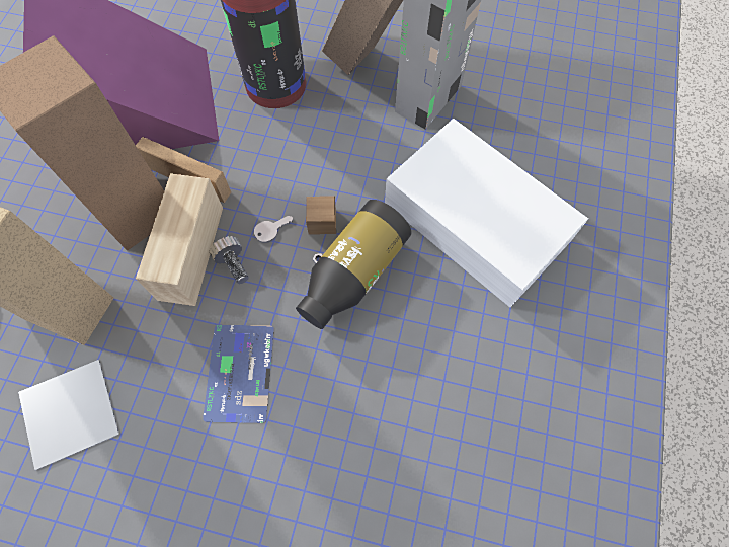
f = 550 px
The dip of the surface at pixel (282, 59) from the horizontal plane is 90°.
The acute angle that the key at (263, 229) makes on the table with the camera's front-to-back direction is 58°.
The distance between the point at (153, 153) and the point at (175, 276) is 0.142 meters.
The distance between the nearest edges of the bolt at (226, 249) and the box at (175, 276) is 0.004 meters.
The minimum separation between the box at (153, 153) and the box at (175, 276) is 0.006 meters.
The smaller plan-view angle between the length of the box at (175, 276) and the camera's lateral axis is 82°.
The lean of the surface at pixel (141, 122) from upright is 0°.
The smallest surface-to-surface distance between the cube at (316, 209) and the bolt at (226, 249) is 0.063 meters.
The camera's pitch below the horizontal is 67°.
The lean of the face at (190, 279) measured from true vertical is 0°.
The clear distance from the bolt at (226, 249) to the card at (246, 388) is 0.038 meters.
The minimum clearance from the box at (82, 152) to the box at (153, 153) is 0.009 meters.
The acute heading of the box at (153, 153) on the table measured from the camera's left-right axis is 26°.
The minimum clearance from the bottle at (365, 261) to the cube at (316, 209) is 0.013 meters.
